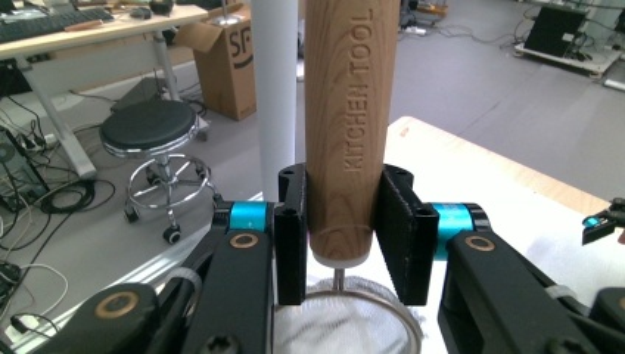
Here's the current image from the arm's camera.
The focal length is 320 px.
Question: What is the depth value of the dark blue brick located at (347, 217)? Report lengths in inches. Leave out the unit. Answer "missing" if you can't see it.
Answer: missing

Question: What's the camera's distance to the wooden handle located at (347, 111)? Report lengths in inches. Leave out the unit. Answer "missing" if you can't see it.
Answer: 3.4

